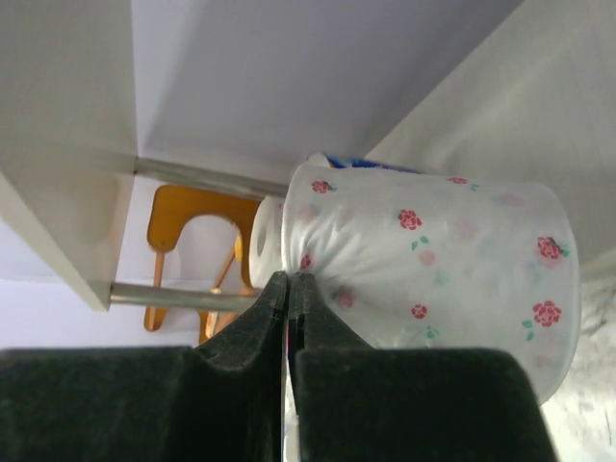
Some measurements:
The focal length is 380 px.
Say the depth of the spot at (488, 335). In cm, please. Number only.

15.3

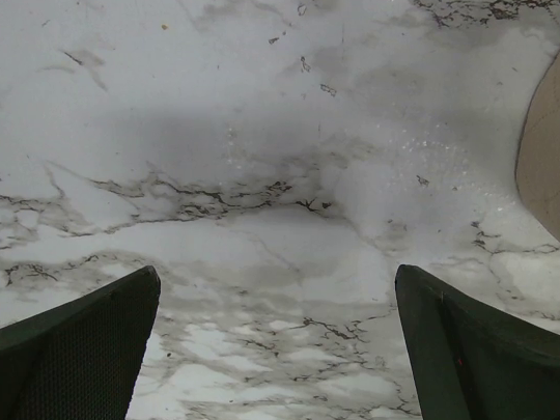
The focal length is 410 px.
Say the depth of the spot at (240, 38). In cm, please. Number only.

14.5

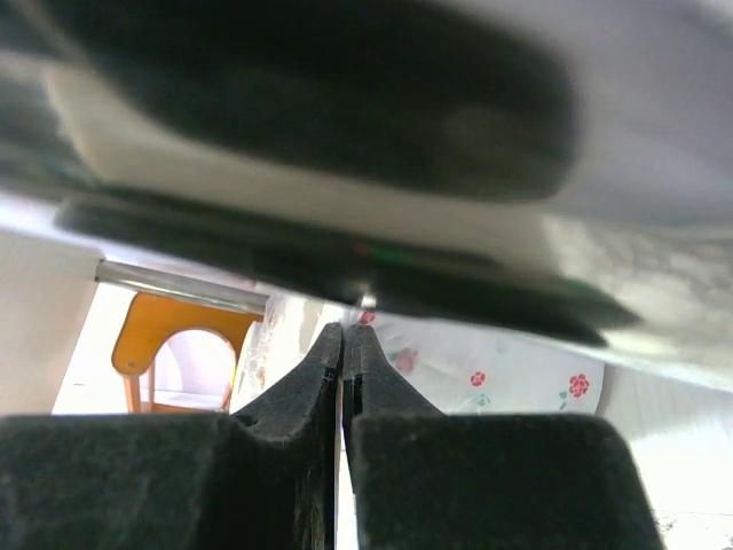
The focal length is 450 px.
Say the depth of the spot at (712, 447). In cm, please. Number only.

20.0

